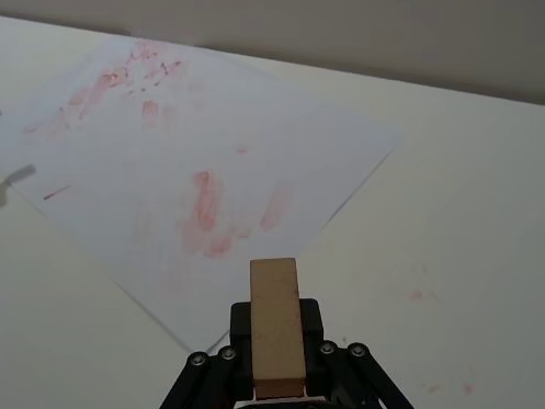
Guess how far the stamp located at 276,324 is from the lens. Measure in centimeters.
About 15.1 centimeters from the camera.

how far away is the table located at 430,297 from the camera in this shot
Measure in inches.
9.4 inches from the camera.

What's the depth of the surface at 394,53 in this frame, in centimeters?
About 33.6 centimeters.

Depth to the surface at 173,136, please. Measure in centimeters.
It's about 32.3 centimeters away.

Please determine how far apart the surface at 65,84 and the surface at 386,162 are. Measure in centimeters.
roughly 27.6 centimeters

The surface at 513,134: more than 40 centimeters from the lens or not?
No.

